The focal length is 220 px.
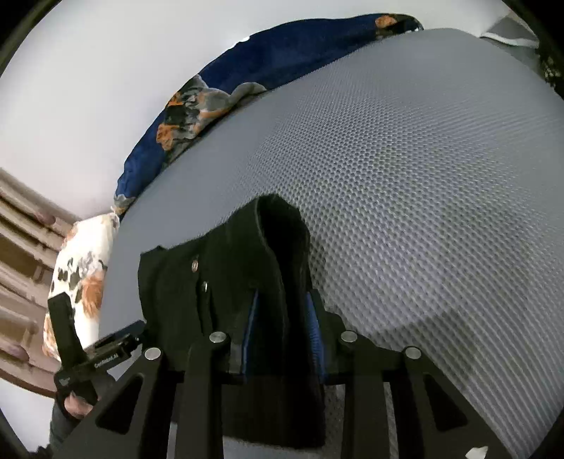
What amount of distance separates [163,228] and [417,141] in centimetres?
40.0

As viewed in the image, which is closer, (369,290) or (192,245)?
(369,290)

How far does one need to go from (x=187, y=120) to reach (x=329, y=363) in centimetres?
50.8

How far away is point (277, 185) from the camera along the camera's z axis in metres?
0.228

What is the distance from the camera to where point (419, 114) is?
0.526ft

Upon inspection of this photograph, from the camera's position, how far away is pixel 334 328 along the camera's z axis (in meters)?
0.084

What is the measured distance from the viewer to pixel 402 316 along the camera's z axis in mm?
119

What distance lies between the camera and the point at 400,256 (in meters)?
0.134

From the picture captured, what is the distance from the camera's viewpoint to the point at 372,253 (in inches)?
5.81

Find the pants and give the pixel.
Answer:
(278,246)

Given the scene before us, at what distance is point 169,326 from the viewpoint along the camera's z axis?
0.651 ft

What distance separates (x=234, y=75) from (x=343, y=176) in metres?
0.322

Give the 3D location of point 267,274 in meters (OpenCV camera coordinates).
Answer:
(-0.008, 0.021, 0.128)

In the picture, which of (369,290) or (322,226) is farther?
(322,226)

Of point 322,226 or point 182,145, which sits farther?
point 182,145

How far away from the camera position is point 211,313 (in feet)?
0.537

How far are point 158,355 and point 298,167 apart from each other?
0.210 metres

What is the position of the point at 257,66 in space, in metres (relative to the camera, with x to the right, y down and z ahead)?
(-0.042, -0.320, 0.305)
